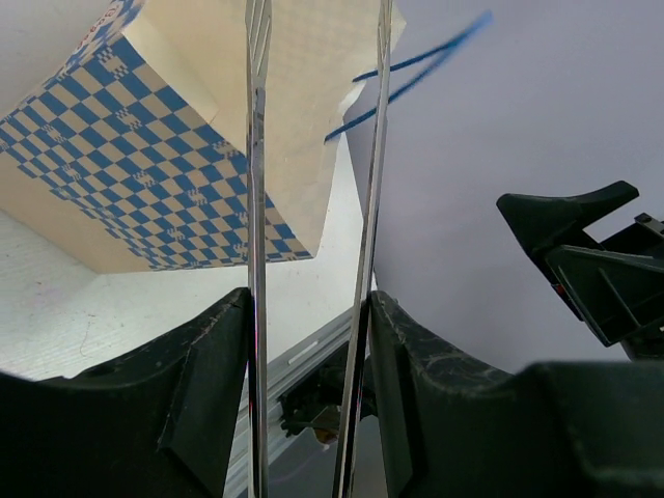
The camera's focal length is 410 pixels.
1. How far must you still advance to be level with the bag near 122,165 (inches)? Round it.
4 in.
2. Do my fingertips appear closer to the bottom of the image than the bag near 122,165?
Yes.
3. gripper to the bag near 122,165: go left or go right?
Left.
